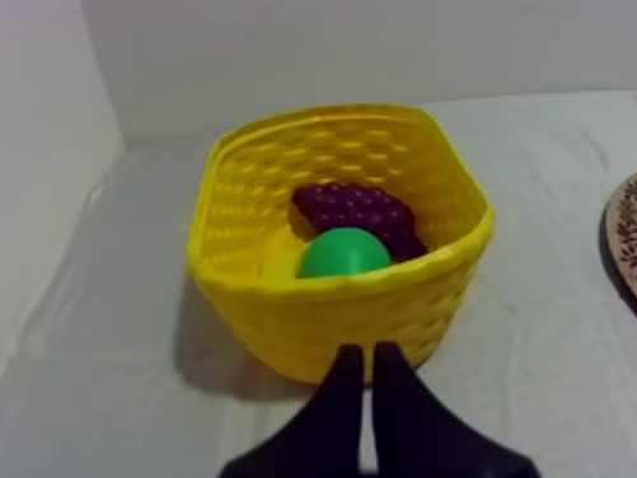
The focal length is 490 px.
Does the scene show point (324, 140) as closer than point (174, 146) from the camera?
Yes

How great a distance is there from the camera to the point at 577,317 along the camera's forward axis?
0.331 m

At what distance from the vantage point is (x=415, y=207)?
42.5 centimetres

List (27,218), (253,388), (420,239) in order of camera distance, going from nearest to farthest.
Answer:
(253,388) → (420,239) → (27,218)

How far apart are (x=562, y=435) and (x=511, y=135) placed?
0.389m

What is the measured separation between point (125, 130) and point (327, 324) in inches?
23.31

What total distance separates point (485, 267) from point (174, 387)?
26.8 cm

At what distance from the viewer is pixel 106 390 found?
0.361m

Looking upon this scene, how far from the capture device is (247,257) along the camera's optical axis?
0.422 m

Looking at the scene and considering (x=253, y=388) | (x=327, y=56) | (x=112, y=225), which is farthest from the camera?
(x=327, y=56)

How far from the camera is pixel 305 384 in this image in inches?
13.07

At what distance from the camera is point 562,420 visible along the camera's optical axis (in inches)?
10.67

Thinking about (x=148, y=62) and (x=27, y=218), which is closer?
(x=27, y=218)

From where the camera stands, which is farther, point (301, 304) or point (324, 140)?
point (324, 140)

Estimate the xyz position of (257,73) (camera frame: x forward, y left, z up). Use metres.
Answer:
(0.664, 0.088, 0.233)

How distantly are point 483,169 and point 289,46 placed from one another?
320 millimetres

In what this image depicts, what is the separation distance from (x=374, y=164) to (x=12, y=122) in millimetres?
398

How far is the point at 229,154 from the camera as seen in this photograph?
0.423 meters

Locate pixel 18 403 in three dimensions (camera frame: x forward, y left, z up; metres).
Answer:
(0.361, 0.270, -0.144)

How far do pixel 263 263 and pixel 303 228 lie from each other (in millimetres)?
51

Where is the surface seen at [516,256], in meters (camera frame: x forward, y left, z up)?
(0.397, -0.169, -0.015)

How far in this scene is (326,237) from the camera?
36.0 centimetres

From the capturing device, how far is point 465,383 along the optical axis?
12.35 inches
